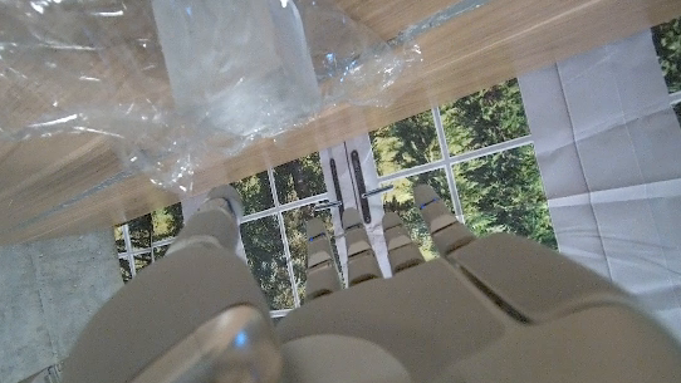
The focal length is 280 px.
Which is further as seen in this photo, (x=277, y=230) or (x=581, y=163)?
(x=277, y=230)

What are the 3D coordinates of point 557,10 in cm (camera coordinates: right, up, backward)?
(18.6, 14.2, -26.3)

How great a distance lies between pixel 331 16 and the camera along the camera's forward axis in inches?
6.90

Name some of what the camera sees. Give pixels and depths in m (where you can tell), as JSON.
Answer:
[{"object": "clear film", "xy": [42, 64]}, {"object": "small box", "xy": [234, 54], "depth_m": 0.126}]

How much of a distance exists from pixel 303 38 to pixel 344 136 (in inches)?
13.09

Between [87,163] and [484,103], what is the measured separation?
527mm

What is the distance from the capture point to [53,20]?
12.2 cm

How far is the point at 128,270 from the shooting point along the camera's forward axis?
0.74m

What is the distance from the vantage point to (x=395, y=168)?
1.626 ft

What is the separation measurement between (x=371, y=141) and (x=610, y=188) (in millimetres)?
337

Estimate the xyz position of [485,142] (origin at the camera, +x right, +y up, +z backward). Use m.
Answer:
(0.222, 0.068, -0.451)

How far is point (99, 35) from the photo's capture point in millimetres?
138

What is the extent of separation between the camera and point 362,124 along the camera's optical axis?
45.2 centimetres

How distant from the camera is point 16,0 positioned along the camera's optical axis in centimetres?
11.0

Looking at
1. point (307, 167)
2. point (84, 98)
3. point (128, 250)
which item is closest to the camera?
point (84, 98)

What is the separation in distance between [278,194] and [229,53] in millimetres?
462

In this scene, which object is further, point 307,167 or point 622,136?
point 307,167

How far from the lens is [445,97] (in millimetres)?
430
